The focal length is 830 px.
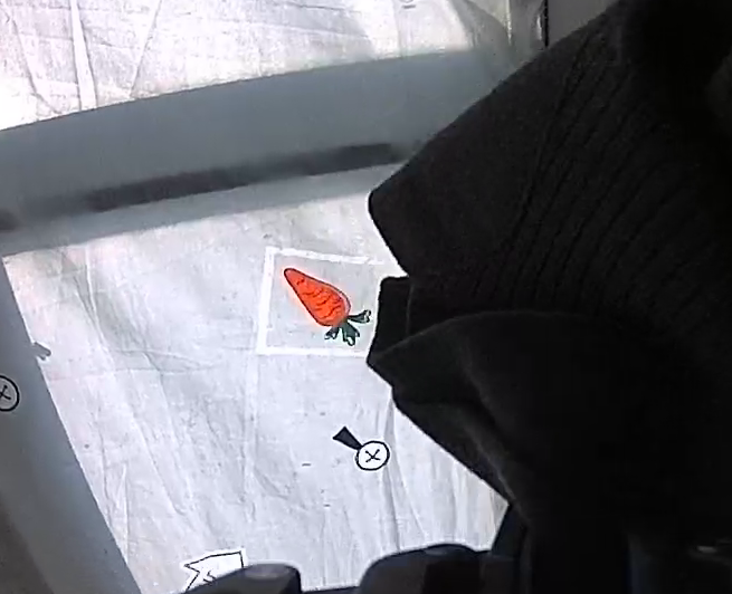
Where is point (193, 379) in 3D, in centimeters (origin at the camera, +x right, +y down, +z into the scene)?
(-11.9, 5.4, 56.1)

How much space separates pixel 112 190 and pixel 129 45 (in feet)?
0.289

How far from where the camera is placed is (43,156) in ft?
1.543

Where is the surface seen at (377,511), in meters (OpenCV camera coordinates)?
(0.005, 0.169, 0.646)

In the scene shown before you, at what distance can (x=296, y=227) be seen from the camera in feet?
1.686

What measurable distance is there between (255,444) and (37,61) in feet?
0.996

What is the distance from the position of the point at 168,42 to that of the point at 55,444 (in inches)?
11.57

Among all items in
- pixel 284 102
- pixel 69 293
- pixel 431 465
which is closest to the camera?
pixel 284 102

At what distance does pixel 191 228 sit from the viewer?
50.6 centimetres

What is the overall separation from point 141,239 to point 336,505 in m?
0.262

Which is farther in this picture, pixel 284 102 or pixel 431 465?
pixel 431 465

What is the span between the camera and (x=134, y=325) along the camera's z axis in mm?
534

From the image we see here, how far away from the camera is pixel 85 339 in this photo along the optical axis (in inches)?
21.05

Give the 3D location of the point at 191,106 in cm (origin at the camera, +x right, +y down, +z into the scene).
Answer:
(-10.4, -10.7, 46.6)

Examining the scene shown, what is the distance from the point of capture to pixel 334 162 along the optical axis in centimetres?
49.2

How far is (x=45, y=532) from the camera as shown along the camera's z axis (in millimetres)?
606

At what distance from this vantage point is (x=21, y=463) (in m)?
0.574

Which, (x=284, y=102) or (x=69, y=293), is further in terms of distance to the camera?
(x=69, y=293)

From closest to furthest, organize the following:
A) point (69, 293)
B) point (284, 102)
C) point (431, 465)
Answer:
1. point (284, 102)
2. point (69, 293)
3. point (431, 465)

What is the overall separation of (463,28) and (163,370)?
0.961 feet

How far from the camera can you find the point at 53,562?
24.51 inches

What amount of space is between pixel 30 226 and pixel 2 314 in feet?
0.223
